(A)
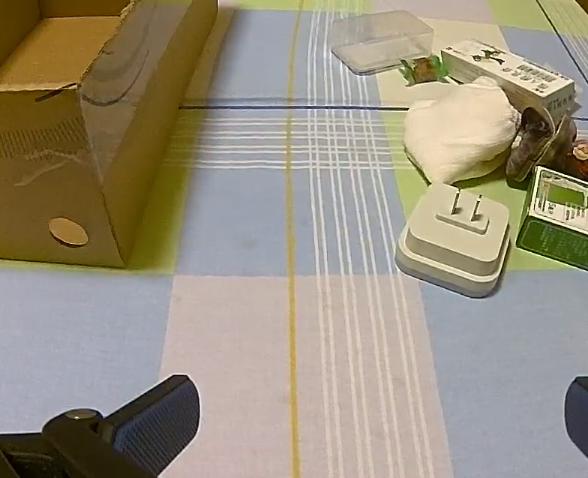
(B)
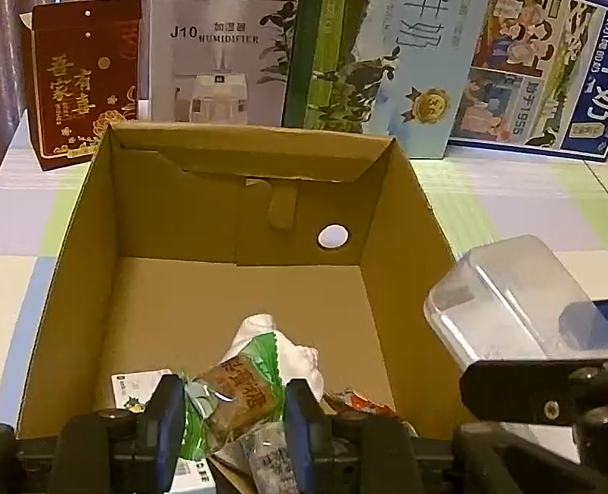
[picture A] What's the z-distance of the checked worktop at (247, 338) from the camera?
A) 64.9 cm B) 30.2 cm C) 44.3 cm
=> B
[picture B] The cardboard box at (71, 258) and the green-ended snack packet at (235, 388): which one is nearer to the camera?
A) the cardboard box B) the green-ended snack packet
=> B
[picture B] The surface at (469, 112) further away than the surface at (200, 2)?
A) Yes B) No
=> A
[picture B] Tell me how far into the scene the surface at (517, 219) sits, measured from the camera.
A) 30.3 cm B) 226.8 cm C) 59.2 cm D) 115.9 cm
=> C
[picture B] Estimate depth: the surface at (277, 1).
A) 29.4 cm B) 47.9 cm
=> B
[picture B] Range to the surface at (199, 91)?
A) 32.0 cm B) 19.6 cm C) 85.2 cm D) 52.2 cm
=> D
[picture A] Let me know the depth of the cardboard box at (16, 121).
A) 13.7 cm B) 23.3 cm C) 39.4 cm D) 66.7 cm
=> B
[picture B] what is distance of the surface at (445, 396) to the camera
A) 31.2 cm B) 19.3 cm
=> A
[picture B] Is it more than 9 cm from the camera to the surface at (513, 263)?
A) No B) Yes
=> B
